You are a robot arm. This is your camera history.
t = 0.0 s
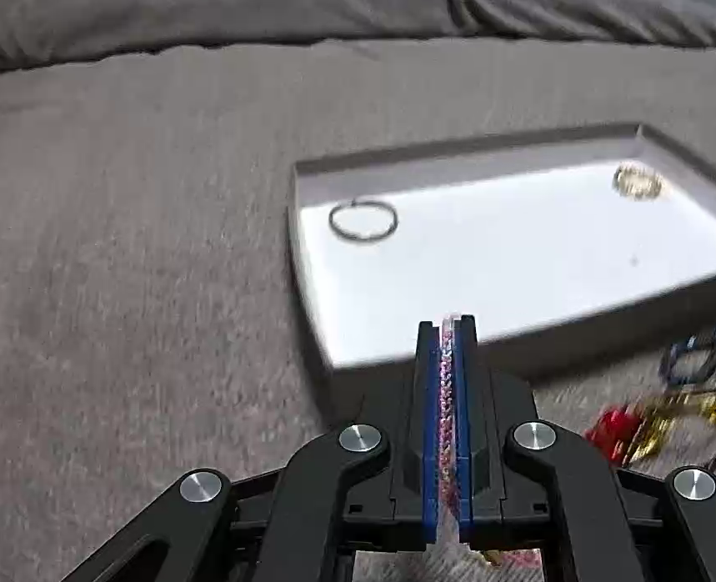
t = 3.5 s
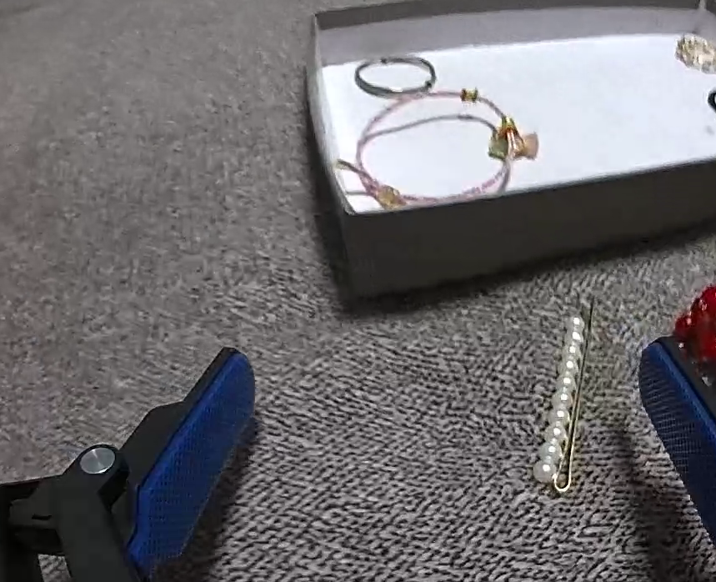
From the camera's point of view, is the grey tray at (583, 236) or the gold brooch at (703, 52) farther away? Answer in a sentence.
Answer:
From the camera's viewpoint, the farther of the gold brooch at (703, 52) and the grey tray at (583, 236) is the gold brooch.
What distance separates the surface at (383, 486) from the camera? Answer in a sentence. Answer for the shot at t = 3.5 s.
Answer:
In camera coordinates, the surface at (383, 486) has a depth of 12.1 cm.
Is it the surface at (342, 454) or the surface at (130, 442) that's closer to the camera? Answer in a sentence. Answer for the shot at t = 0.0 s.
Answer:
Of the two, the surface at (342, 454) and the surface at (130, 442), the one nearest the camera is the surface at (342, 454).
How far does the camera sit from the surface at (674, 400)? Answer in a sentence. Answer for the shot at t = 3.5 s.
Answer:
The camera is separated from the surface at (674, 400) by 8.8 cm.
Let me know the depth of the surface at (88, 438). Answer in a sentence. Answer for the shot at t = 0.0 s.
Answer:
From where the picture was taken, the surface at (88, 438) is about 20.8 cm away.
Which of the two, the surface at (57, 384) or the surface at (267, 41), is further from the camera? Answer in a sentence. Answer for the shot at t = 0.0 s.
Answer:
Seen from the camera, of the surface at (57, 384) and the surface at (267, 41) the further one is the surface at (267, 41).
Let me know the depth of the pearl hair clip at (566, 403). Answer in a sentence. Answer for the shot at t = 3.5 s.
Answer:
Seen from the camera, the pearl hair clip at (566, 403) lies at a depth of 13.0 cm.
